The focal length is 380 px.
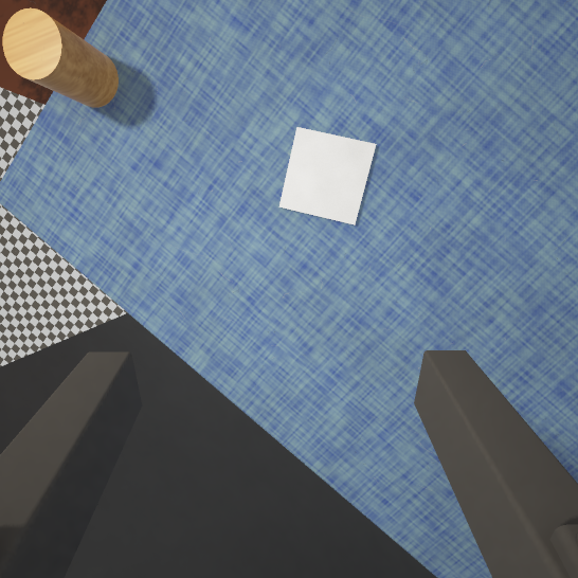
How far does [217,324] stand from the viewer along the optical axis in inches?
12.40

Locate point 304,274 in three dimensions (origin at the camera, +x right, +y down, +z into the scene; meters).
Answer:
(0.012, -0.011, 0.298)

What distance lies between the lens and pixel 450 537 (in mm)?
319

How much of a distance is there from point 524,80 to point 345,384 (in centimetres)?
24.9

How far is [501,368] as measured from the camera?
28.9cm

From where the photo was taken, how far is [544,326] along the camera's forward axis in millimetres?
279

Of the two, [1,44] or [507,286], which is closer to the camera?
[507,286]

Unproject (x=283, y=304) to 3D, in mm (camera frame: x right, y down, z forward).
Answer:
(-5, 12, 304)

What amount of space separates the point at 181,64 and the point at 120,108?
0.194 feet

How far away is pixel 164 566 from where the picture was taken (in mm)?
513

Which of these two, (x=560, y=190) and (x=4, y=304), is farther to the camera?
(x=4, y=304)

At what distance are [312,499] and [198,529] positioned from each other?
32.7cm

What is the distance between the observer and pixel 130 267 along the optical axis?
0.32 meters

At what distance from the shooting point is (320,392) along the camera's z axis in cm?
31.3

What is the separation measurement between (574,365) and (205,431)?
667 millimetres

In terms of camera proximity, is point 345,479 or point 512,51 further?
point 345,479

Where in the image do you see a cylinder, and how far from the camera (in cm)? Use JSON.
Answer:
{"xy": [58, 58], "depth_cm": 23.5}

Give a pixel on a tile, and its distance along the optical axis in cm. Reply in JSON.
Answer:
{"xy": [326, 175], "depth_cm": 27.9}

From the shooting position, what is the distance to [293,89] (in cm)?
27.5
